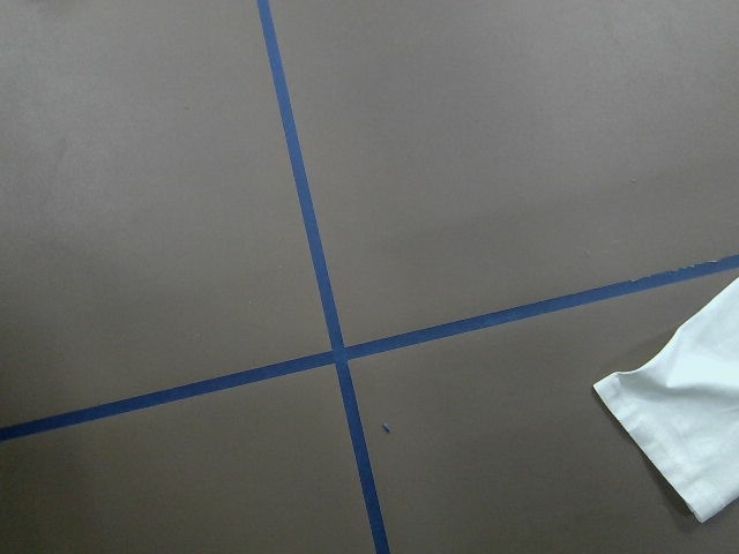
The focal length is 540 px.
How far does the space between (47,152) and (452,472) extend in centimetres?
42.1

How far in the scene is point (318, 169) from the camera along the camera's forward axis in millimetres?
440

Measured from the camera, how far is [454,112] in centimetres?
44.2

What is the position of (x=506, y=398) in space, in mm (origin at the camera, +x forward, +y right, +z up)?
(405, 103, -89)

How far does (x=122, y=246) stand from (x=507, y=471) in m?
0.349

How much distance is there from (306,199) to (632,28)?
30.6cm

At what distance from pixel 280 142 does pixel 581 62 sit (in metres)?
0.257

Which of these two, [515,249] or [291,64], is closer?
[515,249]

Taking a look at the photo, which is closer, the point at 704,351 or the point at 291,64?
the point at 704,351

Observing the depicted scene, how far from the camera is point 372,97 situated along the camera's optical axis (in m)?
0.447

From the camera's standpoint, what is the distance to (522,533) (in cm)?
38.9

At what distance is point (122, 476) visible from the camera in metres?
0.409

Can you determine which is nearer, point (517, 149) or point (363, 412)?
point (363, 412)

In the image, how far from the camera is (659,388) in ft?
1.301

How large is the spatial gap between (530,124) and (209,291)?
0.292m

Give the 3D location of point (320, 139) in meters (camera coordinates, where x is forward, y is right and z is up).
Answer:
(0.444, -0.041, 0.117)

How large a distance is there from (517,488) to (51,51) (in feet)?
1.739

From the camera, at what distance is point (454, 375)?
16.10 inches

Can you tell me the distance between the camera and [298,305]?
423 millimetres

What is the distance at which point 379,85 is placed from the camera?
449 millimetres

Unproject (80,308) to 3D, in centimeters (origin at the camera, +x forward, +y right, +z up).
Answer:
(43.1, -23.3, -2.3)
